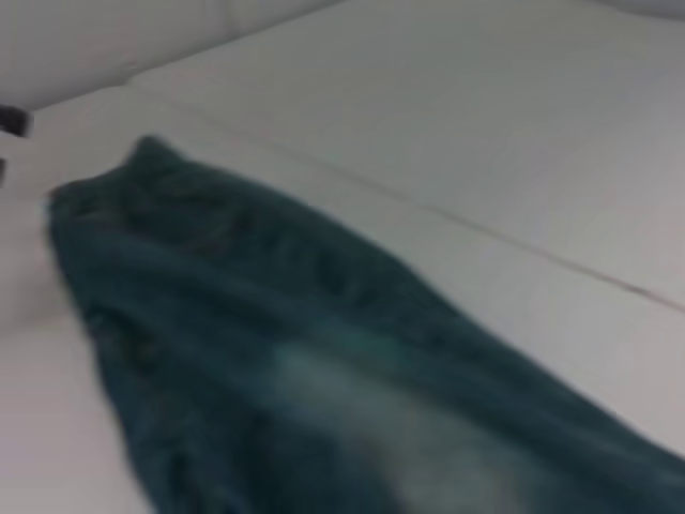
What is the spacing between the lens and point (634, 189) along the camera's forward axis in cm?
52.1

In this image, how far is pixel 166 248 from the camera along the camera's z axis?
1.615 ft

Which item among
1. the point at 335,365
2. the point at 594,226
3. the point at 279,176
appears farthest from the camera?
the point at 279,176

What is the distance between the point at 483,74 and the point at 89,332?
53.8cm

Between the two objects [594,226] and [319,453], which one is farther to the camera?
[594,226]

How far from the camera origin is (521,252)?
463 millimetres

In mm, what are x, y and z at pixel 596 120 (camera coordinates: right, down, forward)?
(239, -134, 633)

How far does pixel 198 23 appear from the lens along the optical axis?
925 millimetres

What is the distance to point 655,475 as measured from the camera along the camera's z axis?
0.30 meters

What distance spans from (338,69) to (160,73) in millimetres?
247

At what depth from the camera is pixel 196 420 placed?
353mm

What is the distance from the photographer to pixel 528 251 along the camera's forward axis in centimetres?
46.5

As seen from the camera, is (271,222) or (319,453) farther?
(271,222)

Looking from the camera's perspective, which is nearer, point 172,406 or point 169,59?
point 172,406

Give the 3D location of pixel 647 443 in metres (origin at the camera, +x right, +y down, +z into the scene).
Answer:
(0.145, 0.090, 0.320)

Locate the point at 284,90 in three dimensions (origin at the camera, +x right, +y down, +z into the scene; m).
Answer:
(-0.078, -0.202, 0.781)

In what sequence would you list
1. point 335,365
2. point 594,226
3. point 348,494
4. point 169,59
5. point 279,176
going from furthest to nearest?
point 169,59 → point 279,176 → point 594,226 → point 335,365 → point 348,494

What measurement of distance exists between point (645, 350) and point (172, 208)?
379 mm

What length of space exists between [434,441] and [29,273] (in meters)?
0.34

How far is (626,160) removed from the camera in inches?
22.11

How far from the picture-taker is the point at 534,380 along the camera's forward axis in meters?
0.36

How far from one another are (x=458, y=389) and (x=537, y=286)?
0.365 ft

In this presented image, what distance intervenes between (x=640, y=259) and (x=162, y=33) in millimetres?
709
